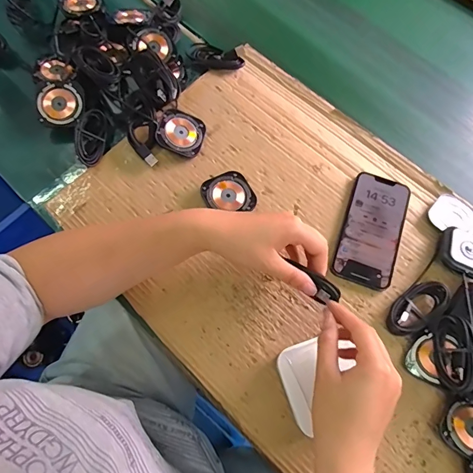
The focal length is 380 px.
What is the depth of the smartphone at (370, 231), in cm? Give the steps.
Edges: (385, 178), (357, 284)
True size across the view ≈ 13.4 cm
Size in the image = √((385 − 357)² + (284 − 178)²) = 110 px
Depth = focal length × true size / size in the image = 380 × 13.4 / 110 = 46.3 cm
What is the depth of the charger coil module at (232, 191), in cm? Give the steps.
Edges: (200, 193), (254, 193)
True size across the view ≈ 6.8 cm
Size in the image = 254 − 200 = 54 px
Depth = focal length × true size / size in the image = 380 × 6.8 / 54 = 47.9 cm
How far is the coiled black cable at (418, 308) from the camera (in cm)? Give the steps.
Edges: (390, 332), (444, 284)
True size across the view ≈ 8.1 cm
Size in the image = √((444 − 390)² + (332 − 284)²) = 72 px
Depth = focal length × true size / size in the image = 380 × 8.1 / 72 = 42.8 cm
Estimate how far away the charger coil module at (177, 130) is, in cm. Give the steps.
Edges: (157, 122), (202, 143)
True size across the view ≈ 6.4 cm
Size in the image = √((202 − 157)² + (143 − 122)²) = 50 px
Depth = focal length × true size / size in the image = 380 × 6.4 / 50 = 48.6 cm
